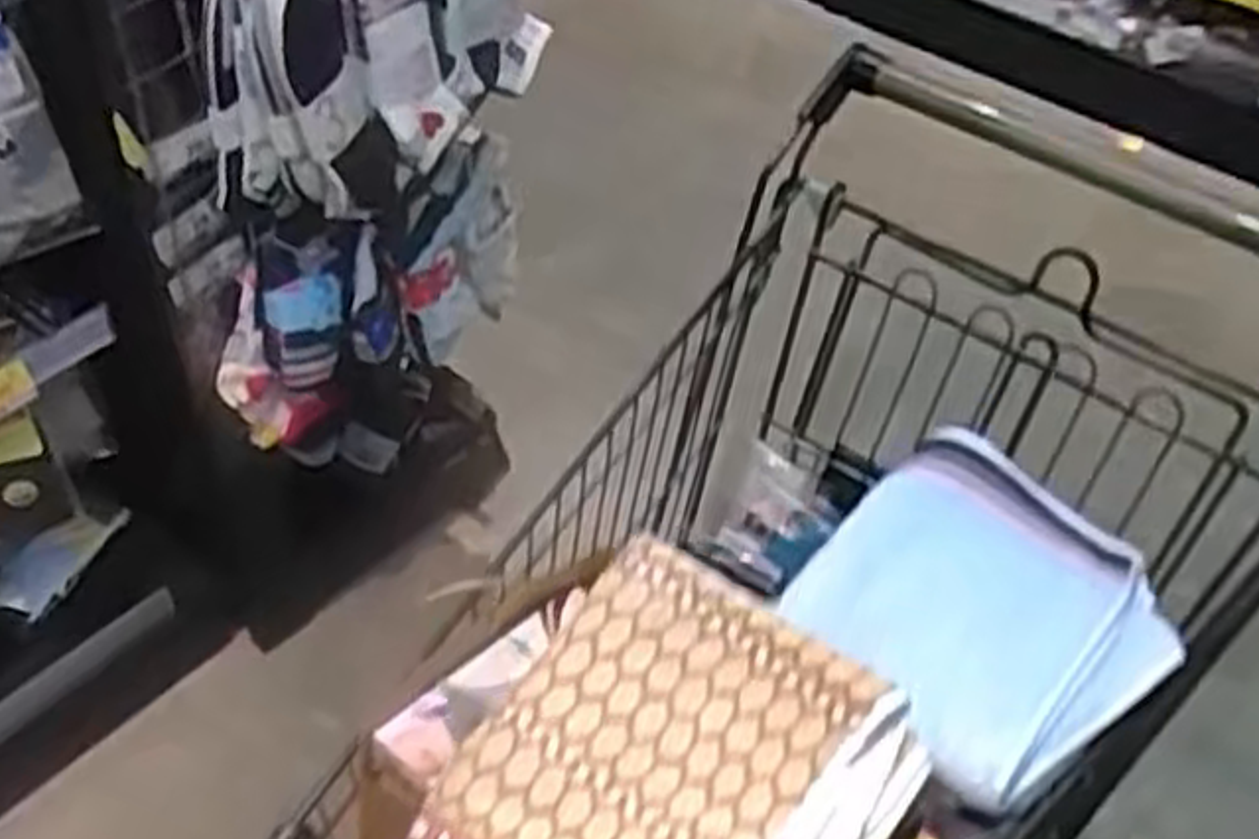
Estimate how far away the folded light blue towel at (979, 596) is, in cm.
81.3
